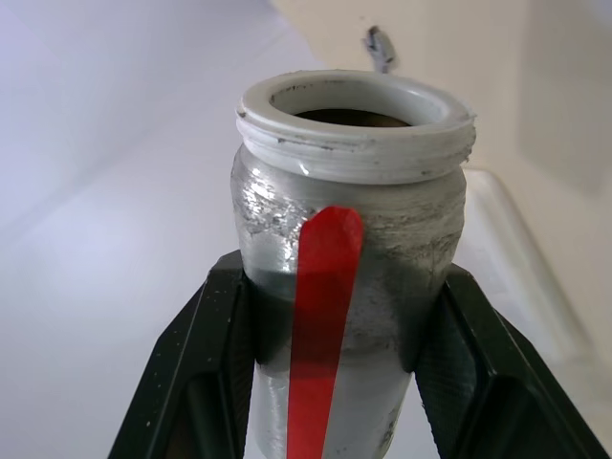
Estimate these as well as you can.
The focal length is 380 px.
need distance the spot at <314, 315> to the spot at <306, 114>
Measure in metres. Number only.
Answer: 0.038
So is the spot at <289, 261> further from the camera than 0.1 m, would you say? Reply YES or NO.
Answer: NO
how far is it the spot at <289, 261> to the spot at <340, 381>
Measure in metres. Number only.
Answer: 0.029
Distance, the spot at <404, 292> to the spot at <420, 360> (metres)? Number only.
Answer: 0.029
